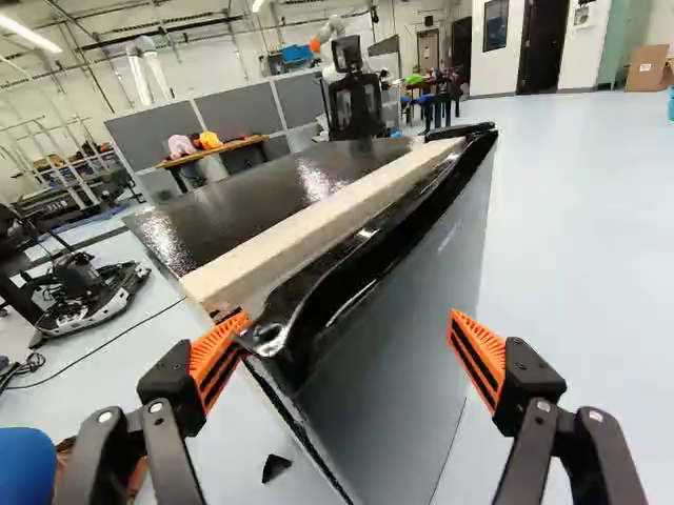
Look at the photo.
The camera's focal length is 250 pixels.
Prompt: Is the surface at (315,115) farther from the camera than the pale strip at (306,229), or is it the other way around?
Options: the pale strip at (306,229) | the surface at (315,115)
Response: the surface at (315,115)

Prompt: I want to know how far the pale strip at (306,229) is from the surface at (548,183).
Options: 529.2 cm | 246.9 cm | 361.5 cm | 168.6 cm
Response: 246.9 cm

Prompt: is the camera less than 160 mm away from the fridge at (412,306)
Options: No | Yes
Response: No

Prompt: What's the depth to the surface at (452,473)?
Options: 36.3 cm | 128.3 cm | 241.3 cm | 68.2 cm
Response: 68.2 cm

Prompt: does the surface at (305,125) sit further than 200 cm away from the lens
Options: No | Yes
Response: Yes

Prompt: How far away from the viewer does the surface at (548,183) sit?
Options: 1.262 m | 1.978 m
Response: 1.978 m

